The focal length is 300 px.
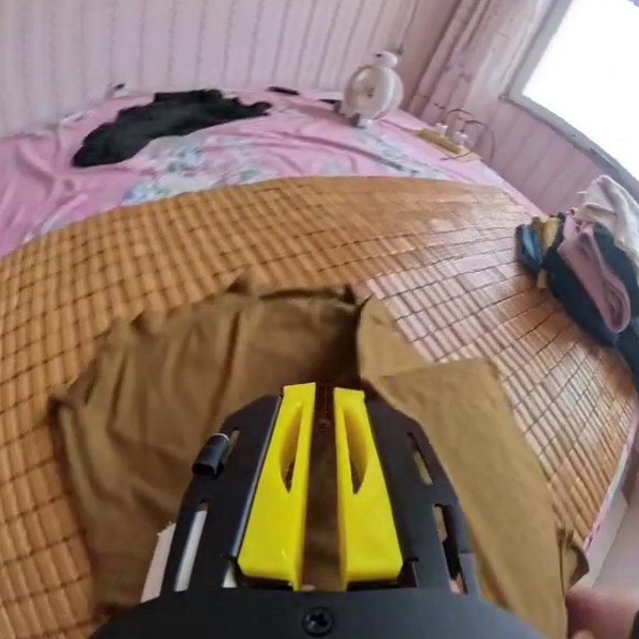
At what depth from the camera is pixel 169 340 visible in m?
0.349

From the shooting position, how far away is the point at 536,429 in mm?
402

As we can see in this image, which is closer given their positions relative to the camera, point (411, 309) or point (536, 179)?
point (411, 309)

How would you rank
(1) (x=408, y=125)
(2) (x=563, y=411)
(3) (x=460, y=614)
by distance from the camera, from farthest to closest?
1. (1) (x=408, y=125)
2. (2) (x=563, y=411)
3. (3) (x=460, y=614)

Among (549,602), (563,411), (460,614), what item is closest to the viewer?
(460,614)

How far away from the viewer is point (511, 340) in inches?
20.45

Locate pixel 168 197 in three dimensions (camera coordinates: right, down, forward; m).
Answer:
(-0.310, -0.265, 0.570)

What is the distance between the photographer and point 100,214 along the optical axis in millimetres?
498

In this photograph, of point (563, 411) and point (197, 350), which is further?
point (563, 411)

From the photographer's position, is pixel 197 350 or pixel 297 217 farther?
pixel 297 217

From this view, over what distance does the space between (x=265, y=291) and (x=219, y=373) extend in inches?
5.53

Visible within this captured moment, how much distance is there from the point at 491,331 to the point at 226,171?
68.4 centimetres

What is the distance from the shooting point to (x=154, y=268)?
434 millimetres

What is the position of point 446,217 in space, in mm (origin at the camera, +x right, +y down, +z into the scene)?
(343, -295, 780)

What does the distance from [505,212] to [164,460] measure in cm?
125.1

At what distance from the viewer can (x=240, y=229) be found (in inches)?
21.06

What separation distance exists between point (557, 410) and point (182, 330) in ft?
2.108

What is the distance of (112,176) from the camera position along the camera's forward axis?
0.598 metres

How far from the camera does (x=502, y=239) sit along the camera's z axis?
0.815 m

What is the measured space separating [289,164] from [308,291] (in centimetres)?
48.3

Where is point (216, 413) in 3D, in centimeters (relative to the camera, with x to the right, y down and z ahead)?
(-11.5, 9.9, 30.8)

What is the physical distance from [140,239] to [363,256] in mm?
399

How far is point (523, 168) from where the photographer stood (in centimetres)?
173.4
